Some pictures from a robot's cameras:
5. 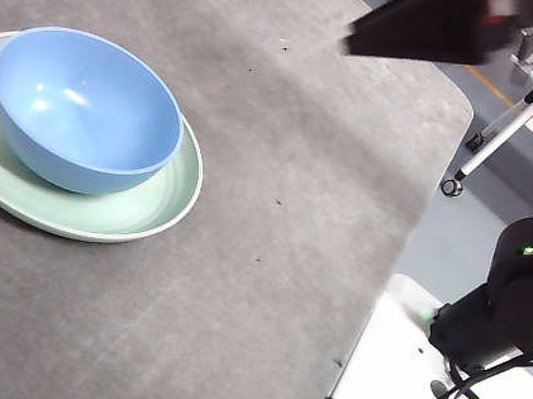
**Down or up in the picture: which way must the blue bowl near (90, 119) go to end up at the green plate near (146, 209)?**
Down.

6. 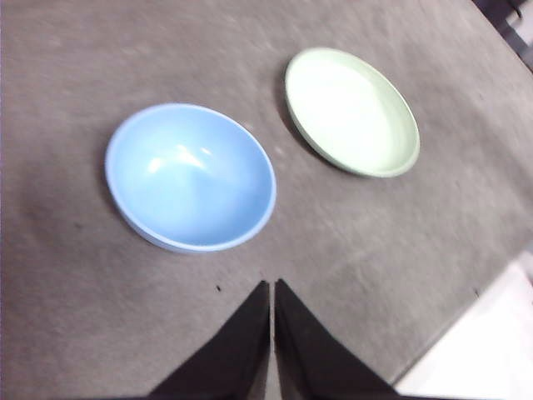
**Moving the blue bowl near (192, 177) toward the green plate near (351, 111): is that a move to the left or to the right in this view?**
Right.

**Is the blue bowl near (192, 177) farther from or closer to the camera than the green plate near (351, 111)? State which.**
Closer.

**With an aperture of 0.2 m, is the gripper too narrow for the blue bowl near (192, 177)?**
No.

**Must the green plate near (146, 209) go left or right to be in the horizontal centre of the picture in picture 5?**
Right.

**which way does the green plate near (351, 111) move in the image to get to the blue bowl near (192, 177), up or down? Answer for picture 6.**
Down.

